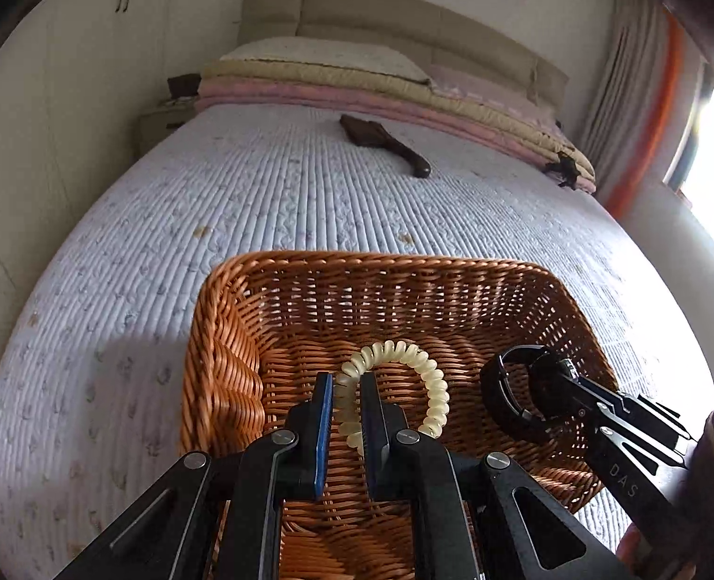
- which one closer to camera, the point at <231, 466> or the point at <188, 82>? Format: JSON
- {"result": "point at <231, 466>"}
- Give me the range from the camera to the point at <565, 134>. Use centimetres. Format: JSON
- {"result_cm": 150}
- Distance of the point at <203, 127> from the lens in centimetres? Format: JSON
- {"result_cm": 51}
- Depth comparison between the point at <109, 334> and the point at <362, 382>: which is farther? Format: JSON
- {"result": "point at <109, 334>"}
